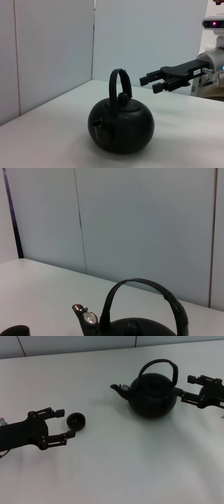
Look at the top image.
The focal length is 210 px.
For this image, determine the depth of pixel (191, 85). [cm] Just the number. 78.7
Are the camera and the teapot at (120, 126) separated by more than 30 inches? no
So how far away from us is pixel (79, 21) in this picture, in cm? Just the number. 72.7
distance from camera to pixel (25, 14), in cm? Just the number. 50.1
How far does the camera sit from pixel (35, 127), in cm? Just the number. 48.8
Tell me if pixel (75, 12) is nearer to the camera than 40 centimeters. no
